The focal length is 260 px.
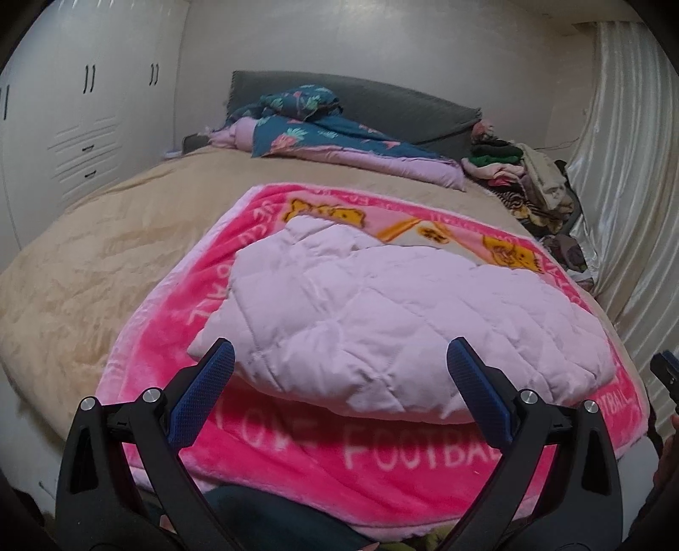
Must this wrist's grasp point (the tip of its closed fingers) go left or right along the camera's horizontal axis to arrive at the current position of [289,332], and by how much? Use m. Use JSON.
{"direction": "left", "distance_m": 0.039}

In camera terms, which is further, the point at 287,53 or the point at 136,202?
the point at 287,53

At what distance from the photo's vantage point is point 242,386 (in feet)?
0.782

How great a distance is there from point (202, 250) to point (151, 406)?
1.471ft

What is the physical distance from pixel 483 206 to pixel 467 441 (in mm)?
1189

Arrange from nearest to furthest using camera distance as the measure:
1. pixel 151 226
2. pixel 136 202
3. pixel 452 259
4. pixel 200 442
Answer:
pixel 200 442 < pixel 452 259 < pixel 151 226 < pixel 136 202

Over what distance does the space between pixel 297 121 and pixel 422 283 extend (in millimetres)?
1426

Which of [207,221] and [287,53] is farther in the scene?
[287,53]

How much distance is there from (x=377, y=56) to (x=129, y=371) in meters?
2.500

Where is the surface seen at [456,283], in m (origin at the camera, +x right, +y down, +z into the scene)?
(0.147, 0.017, 0.302)

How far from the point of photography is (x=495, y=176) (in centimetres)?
149.8

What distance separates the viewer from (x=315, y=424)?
9.22 inches

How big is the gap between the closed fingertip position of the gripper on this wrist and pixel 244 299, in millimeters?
108

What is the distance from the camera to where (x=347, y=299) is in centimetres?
25.7

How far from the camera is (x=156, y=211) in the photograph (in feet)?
1.944

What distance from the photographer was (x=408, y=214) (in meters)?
0.780

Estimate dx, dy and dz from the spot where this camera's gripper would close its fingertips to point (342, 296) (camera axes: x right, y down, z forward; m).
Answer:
(0.004, -0.008, 0.129)

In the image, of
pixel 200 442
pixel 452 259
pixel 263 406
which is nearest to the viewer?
pixel 200 442

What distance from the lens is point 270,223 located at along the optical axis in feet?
1.864

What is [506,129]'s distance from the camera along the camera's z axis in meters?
1.829

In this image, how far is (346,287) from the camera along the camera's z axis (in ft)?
0.885

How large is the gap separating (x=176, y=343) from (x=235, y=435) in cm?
13.7

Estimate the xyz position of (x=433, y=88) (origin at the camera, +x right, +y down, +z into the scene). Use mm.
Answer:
(833, -1590, 1772)

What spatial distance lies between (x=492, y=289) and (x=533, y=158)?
6.308ft

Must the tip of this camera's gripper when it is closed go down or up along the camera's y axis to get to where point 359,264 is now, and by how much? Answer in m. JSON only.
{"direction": "up", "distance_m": 0.041}

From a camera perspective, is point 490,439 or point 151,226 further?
point 151,226

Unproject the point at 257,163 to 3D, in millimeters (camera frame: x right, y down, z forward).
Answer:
(-392, -515, 1146)
